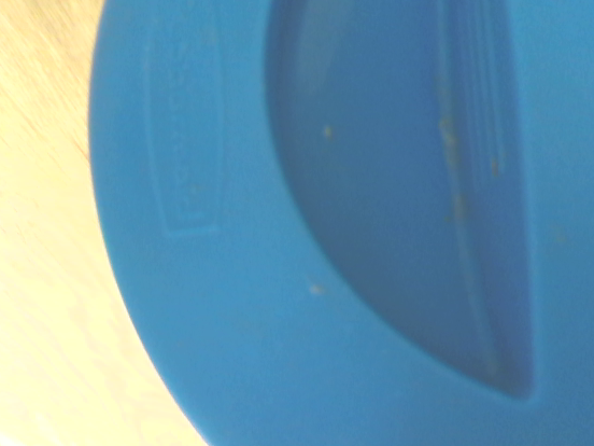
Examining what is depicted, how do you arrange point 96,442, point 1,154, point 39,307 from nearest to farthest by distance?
point 1,154
point 39,307
point 96,442

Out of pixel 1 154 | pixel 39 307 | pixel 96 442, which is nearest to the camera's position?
pixel 1 154

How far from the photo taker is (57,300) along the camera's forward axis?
0.42m

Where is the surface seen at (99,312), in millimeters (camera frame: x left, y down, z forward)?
(132, 60, 441)

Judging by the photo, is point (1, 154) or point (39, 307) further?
point (39, 307)

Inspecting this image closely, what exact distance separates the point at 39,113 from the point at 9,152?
0.095 ft

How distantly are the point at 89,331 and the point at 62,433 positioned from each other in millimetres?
128

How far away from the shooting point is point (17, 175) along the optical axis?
35.2 centimetres

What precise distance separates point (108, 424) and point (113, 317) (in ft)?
0.45

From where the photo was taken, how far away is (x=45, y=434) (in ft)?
1.72

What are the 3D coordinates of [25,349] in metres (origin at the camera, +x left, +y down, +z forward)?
(0.183, 0.085, 0.449)

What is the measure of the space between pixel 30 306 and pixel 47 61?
17.7 cm

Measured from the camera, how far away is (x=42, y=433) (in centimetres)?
52.0

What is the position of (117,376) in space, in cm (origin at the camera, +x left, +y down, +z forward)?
(13.3, 11.4, 49.3)

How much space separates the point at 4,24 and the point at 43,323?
0.695ft

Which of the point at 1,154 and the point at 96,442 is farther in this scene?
the point at 96,442

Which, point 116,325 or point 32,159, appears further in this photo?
point 116,325

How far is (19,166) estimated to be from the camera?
13.71 inches

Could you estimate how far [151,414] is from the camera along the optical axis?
21.33 inches

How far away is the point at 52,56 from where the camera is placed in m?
0.31

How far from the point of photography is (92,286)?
0.42 meters

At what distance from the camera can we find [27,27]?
0.30 m

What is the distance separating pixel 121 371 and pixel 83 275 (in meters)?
0.11
